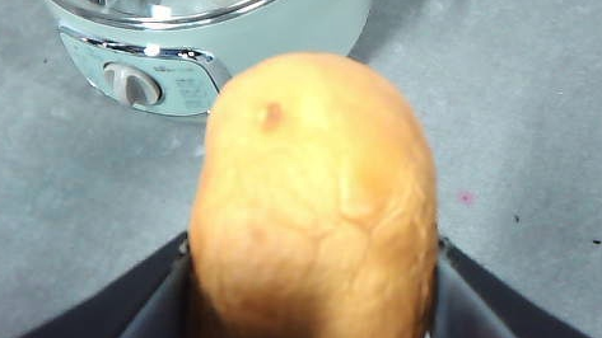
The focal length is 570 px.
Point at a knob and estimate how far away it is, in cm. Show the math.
Pixel: (131, 85)
Edge pixels: (104, 73), (157, 100)
Size in pixels = sqrt((157 - 104)^2 + (100 - 73)^2) = 59 px
Physical size: about 3.8 cm
Distance = focal length * physical size / size in pixels = 570 * 3.8 / 59 = 36.7 cm
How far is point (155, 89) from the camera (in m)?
0.379
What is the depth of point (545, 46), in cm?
46.6
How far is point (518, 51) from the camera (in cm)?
46.7
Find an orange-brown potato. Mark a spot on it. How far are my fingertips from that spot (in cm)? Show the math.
Where the fingertips would meet: at (317, 245), depth: about 13.4 cm
Orange-brown potato: at (315, 238), depth: about 9.5 cm
Forward = object depth - fingertip depth = 9.5 - 13.4 = -3.9 cm
Right of the fingertips: about 0.0 cm
Down from the fingertips: about -0.9 cm
Total distance = sqrt(forward^2 + right^2 + down^2) = sqrt((-3.9)^2 + 0.0^2 + (-0.9)^2) = 4.0 cm
